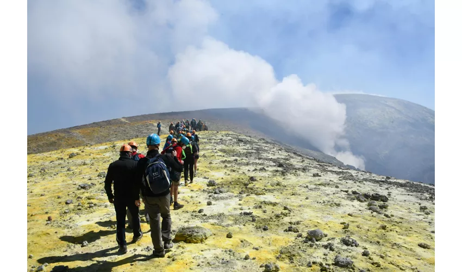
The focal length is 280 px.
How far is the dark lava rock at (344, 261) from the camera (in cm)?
551.6
